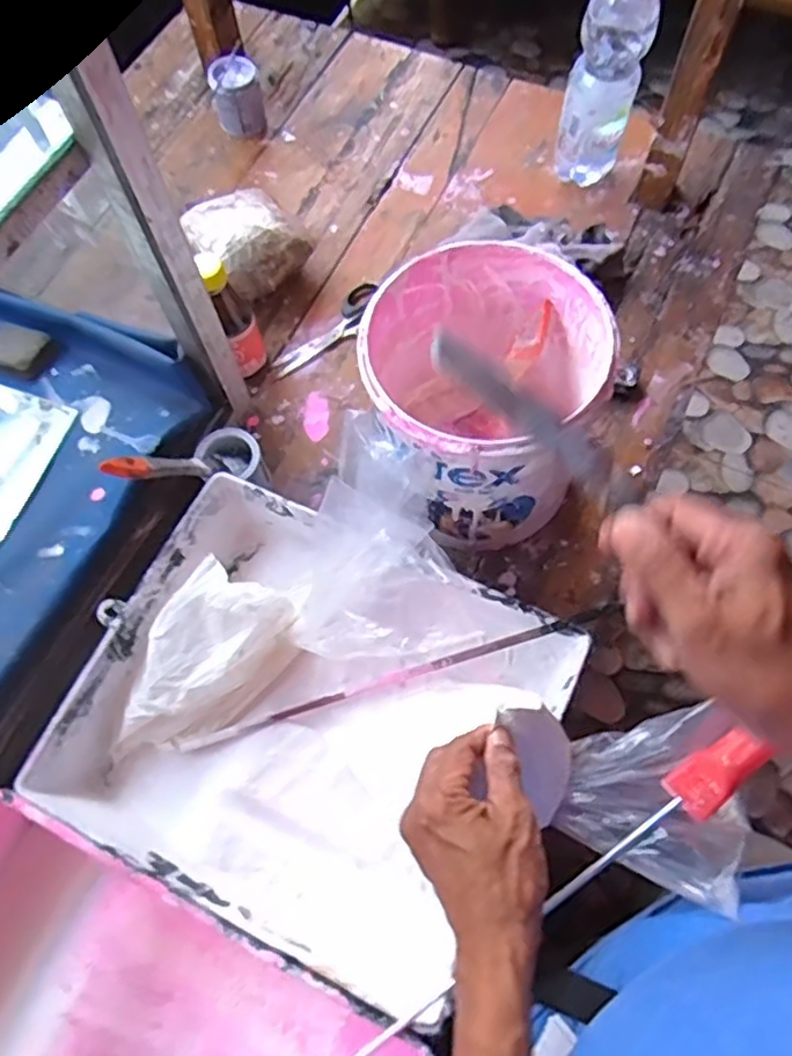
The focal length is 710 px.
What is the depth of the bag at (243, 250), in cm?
75.0
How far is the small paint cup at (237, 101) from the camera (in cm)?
85.1
